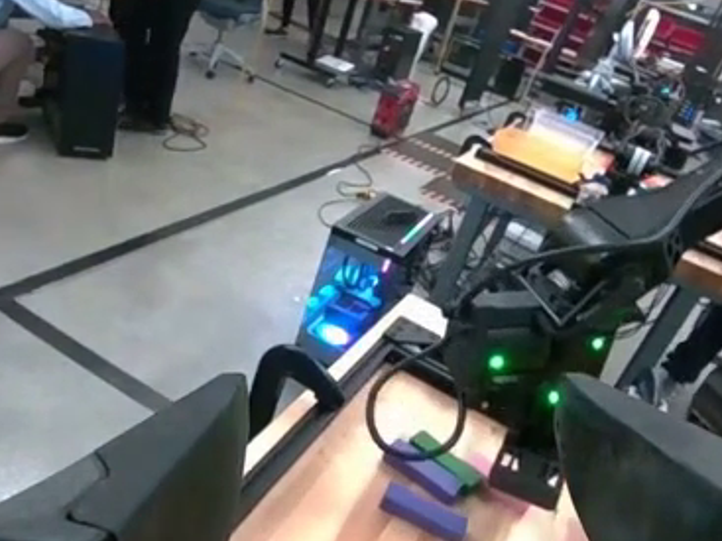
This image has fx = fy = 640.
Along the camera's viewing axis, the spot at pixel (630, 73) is 270.9cm out.
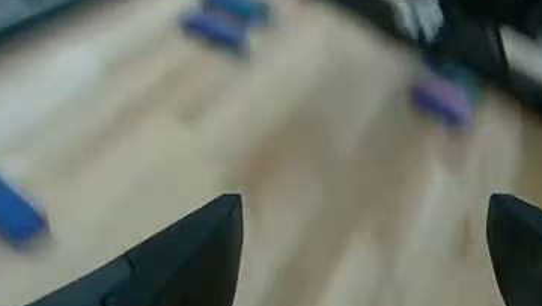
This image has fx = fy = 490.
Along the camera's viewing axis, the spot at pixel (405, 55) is 64.2cm out.
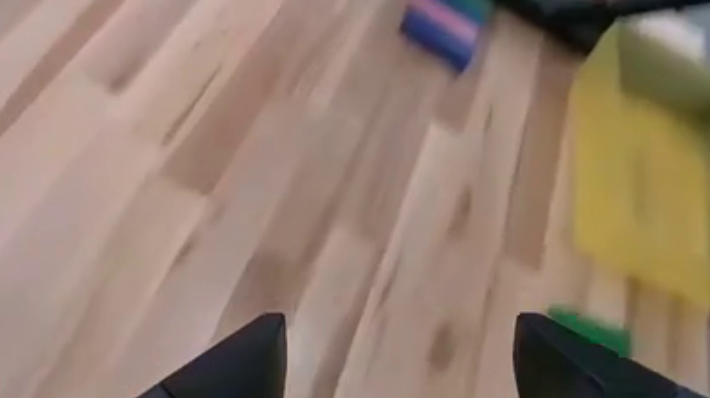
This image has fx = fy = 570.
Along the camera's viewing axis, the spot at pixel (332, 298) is 39.6cm out.
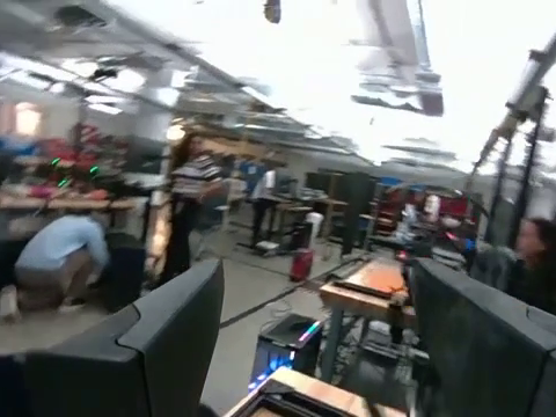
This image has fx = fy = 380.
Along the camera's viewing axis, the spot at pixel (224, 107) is 577.2cm out.
